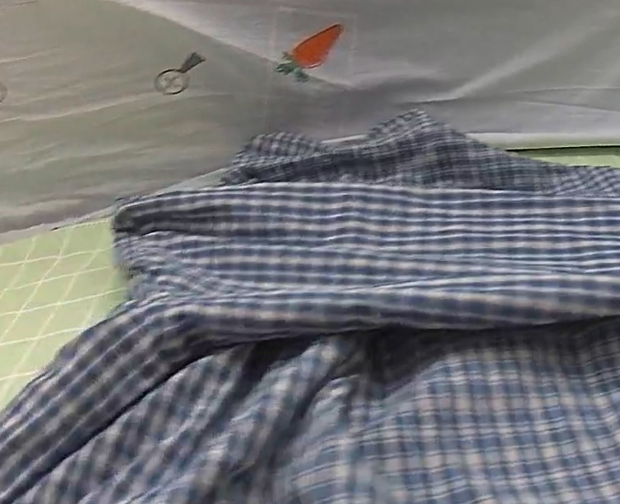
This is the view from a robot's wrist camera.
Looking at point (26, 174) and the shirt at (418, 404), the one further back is point (26, 174).
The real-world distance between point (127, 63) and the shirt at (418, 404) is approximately 0.455 m.
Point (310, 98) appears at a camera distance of 0.587 m.
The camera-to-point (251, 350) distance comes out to 0.292 m.
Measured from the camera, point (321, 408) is 0.244 m away.
